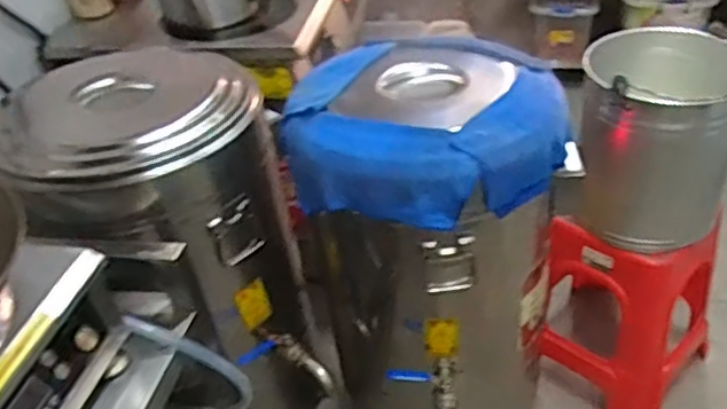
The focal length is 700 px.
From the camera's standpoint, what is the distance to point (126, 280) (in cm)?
113.9

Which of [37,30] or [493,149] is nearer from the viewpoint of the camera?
[493,149]

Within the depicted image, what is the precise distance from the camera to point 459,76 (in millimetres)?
1131

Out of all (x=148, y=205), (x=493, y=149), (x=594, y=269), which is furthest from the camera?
(x=594, y=269)

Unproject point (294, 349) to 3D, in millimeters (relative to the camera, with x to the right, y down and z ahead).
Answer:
(-124, 280, 1325)

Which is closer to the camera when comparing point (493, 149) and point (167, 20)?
point (493, 149)

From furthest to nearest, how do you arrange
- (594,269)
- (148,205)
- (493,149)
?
(594,269)
(148,205)
(493,149)

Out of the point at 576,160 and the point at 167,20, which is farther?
the point at 167,20

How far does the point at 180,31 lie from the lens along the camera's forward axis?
1538 mm

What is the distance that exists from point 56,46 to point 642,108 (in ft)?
3.84

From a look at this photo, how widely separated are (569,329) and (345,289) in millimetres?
887

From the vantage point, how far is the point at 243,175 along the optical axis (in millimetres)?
1205

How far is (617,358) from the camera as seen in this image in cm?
150.4

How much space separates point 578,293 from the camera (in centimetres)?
189.2

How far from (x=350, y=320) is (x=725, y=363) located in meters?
1.01

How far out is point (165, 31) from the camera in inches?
63.60

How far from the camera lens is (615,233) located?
1.39m

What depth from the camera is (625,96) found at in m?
1.17

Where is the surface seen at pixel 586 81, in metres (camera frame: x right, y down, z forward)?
(0.444, -0.237, 1.360)

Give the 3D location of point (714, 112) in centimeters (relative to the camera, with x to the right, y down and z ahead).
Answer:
(62.6, -16.1, 119.0)

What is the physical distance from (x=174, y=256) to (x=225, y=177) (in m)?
0.17

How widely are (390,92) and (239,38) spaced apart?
0.52m

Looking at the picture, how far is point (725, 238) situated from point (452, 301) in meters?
1.67
